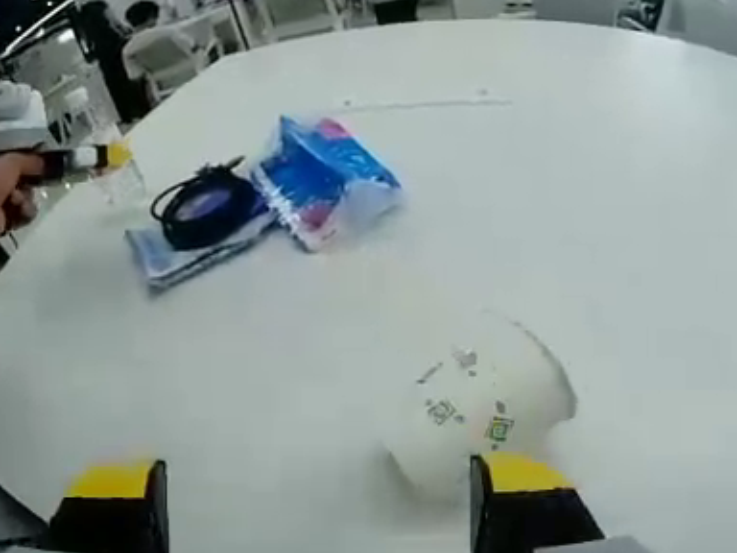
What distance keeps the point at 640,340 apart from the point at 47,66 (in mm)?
6120

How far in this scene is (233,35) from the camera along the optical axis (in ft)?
10.278

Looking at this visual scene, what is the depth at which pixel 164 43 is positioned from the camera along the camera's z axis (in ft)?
6.901

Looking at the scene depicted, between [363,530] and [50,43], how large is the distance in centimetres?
606.5

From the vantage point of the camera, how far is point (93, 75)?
3127mm

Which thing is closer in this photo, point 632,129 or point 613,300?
point 613,300

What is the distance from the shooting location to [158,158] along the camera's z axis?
560 millimetres

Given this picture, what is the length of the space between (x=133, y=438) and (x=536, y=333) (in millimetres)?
276

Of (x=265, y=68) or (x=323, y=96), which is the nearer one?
(x=323, y=96)

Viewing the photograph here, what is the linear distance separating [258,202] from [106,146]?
20.1 centimetres

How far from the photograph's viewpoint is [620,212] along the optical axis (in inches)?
12.03

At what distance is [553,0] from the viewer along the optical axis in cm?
154.6

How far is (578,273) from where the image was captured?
0.268m

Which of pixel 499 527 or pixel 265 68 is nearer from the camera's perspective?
pixel 499 527

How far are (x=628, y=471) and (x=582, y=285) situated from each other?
0.440 feet

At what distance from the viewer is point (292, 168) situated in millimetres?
373

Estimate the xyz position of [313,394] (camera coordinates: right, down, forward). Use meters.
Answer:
(-0.032, 0.072, 0.237)

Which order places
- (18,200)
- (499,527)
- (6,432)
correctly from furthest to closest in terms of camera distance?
(18,200) > (6,432) > (499,527)

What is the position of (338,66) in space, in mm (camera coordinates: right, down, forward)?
(-46, -405, 706)

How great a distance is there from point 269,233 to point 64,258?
0.305 metres

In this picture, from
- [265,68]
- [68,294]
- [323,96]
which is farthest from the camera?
[265,68]

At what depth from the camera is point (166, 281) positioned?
326mm

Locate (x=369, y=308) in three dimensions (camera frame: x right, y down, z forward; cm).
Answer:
(0.1, 2.2, 27.9)
